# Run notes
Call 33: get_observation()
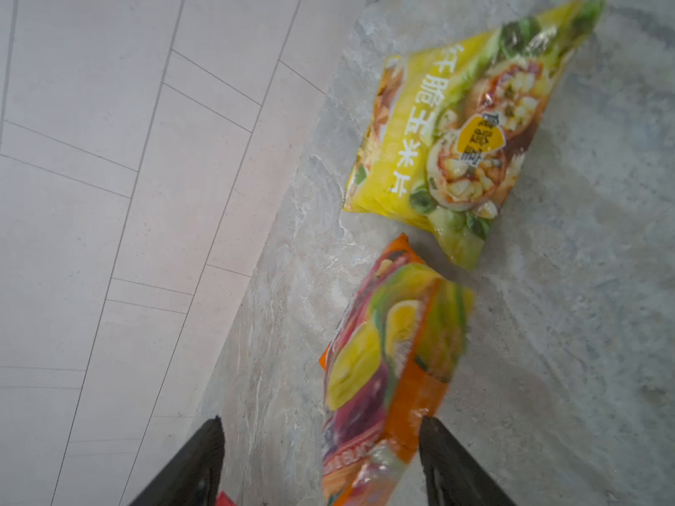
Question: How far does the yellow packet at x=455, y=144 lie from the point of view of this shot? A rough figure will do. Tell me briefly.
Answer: About 18 centimetres.

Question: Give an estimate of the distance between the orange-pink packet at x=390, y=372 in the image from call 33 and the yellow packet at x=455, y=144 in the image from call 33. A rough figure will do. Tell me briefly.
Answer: Estimated: 13 centimetres.

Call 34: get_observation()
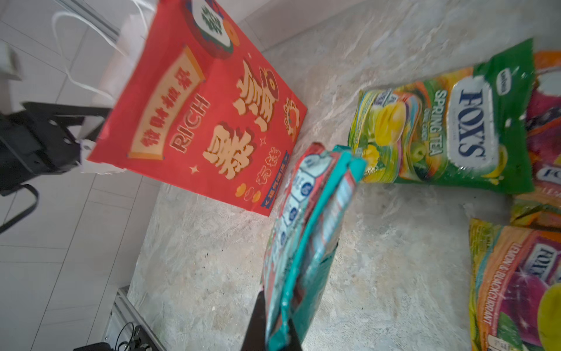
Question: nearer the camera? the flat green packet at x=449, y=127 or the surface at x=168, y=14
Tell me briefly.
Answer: The closer one is the surface at x=168, y=14.

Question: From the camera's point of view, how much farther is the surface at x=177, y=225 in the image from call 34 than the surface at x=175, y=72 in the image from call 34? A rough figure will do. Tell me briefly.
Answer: The surface at x=177, y=225 in the image from call 34 is 38 centimetres farther back.

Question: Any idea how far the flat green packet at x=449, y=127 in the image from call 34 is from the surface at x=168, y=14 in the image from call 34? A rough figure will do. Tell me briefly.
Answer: Close to 30 centimetres.

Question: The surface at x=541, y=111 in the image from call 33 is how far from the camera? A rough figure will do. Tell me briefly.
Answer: Estimated at 16 centimetres.

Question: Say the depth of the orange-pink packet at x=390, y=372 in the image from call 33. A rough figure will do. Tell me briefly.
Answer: 13 centimetres from the camera.

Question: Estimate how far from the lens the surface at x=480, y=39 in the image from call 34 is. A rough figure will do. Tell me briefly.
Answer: Its depth is about 24 centimetres.

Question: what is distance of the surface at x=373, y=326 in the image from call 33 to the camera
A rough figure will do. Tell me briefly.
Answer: Somewhere near 15 centimetres.

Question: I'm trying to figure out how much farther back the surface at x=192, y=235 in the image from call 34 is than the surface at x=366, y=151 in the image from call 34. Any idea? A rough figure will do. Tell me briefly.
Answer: Estimated 25 centimetres.

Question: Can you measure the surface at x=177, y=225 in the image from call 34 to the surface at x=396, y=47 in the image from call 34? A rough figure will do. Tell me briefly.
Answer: I'd say 61 centimetres.

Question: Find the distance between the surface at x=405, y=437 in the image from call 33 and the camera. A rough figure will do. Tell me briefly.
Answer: 12 centimetres or so.

